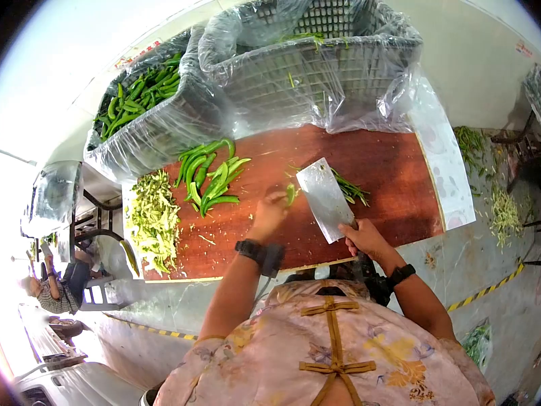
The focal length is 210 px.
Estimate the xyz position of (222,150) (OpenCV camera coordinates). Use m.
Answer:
(-0.150, -0.163, 0.623)

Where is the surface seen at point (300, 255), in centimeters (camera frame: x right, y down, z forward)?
(7.6, 13.2, 50.7)

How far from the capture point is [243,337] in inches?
9.47

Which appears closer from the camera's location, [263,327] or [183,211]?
[263,327]

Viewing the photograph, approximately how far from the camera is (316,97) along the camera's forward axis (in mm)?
476

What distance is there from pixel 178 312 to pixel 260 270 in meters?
1.341

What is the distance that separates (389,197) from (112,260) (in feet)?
7.178

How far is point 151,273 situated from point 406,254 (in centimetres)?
131.4

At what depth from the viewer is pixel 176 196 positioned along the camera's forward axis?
0.634m

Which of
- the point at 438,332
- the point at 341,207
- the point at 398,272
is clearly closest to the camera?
the point at 438,332

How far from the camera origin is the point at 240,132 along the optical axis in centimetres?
61.5

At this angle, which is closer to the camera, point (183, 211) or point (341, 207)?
point (341, 207)

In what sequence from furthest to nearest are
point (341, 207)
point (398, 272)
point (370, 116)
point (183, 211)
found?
1. point (183, 211)
2. point (370, 116)
3. point (341, 207)
4. point (398, 272)

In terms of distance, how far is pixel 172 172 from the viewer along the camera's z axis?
25.39 inches

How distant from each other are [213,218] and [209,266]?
5.52 inches

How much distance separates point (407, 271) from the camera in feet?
1.049

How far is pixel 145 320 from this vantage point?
1.308 meters

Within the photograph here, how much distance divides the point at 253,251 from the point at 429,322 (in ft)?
1.190

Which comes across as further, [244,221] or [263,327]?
[244,221]

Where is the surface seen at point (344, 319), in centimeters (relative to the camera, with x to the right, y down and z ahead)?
(9.5, 15.1, 22.8)

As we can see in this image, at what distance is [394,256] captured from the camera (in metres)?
0.345

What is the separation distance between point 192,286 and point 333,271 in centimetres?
96.6

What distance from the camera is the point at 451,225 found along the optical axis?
418 millimetres
